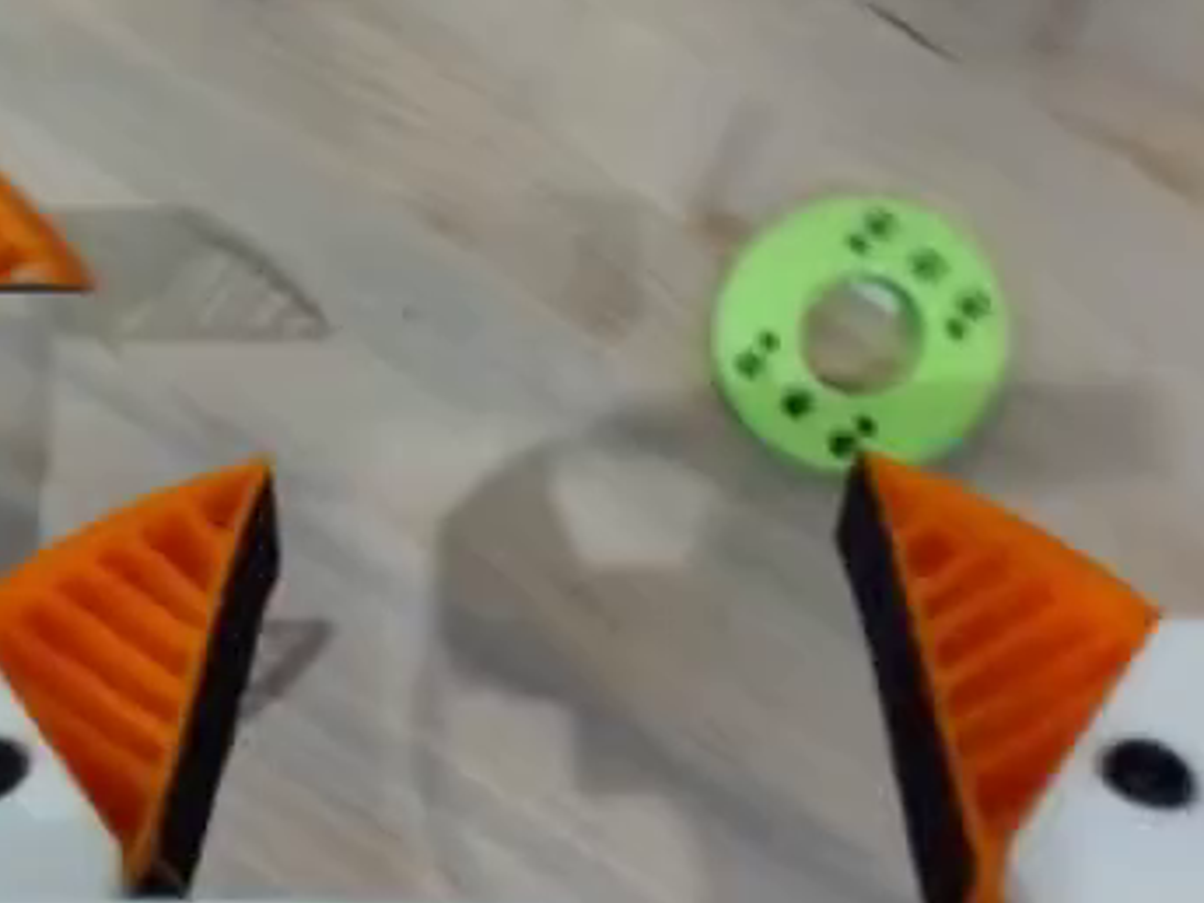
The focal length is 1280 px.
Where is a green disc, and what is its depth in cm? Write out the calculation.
Location: (876, 243)
Endpoints: (715, 334), (1009, 334)
Apparent size = 1009 - 715 = 294 px
Physical size: about 8.9 cm
Distance = focal length * physical size / apparent size = 1280 * 8.9 / 294 = 38.7 cm
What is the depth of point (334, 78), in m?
0.43
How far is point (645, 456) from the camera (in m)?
0.42
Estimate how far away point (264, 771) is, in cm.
43.4
